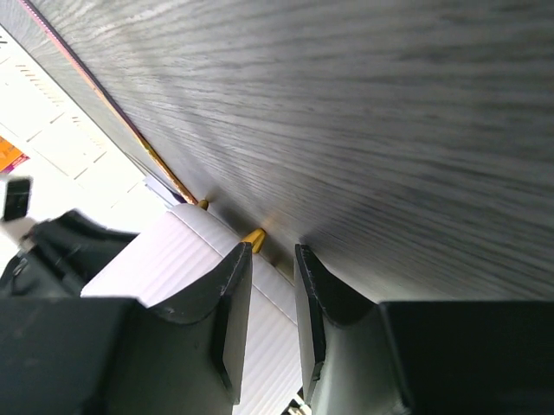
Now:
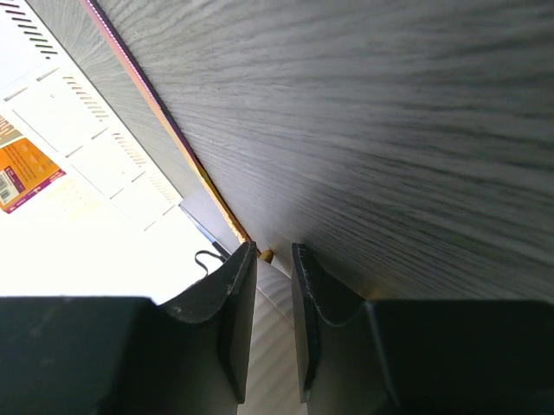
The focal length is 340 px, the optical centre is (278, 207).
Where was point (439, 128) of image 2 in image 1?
[212, 100]
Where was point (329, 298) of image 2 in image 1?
on the gripper
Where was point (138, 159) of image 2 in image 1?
[97, 140]
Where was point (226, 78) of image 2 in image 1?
[133, 73]
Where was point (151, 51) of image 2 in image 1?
[86, 51]
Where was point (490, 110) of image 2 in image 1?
[218, 91]
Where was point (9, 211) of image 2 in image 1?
out of view
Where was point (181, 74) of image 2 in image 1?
[109, 69]
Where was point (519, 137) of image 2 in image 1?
[230, 103]
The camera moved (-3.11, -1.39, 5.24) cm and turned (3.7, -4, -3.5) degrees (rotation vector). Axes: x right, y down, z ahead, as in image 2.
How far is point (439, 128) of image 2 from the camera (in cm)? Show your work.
Same point in image 1: (212, 100)
Lens distortion: small
With the camera's turn undone = (212, 100) rotated by (-3.7, 4, 3.5) degrees = (243, 122)
Parallax in x = 243 - 439 = -196 px
Pixels from centre = 243 - 278 = -35 px
Depth = (focal length × move right - pixels from centre × move ahead) / parallax = (340 × (-3.11) - (-35) × 5.24) / (-196) = (-1057.4 - (-183.4)) / (-196) = -874 / (-196) = 4.5 cm
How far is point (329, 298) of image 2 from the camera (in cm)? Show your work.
Same point in image 1: it moves with the camera, so can't triangulate
Depth by eye ≈ 8.3 cm
